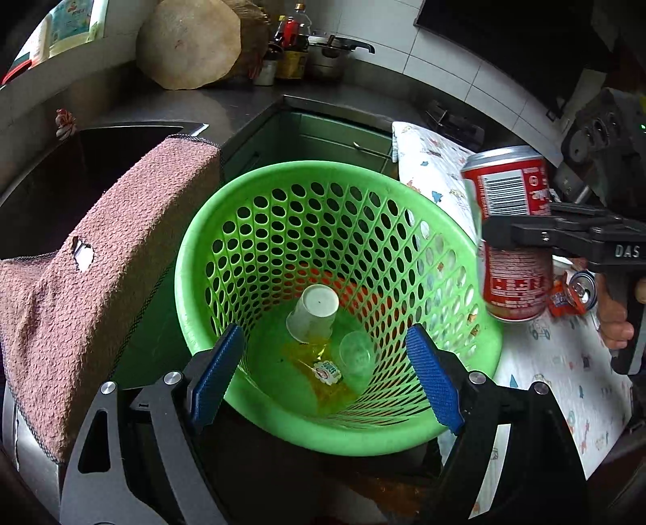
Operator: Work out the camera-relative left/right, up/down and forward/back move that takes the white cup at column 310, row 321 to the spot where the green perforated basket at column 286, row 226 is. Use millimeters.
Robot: 26 left; 123 up; 48 back
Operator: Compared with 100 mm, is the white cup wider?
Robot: No.
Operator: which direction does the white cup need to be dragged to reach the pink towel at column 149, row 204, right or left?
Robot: left
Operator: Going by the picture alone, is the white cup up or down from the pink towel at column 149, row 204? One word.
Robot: down
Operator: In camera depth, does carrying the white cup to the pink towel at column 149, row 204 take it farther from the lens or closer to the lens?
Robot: closer
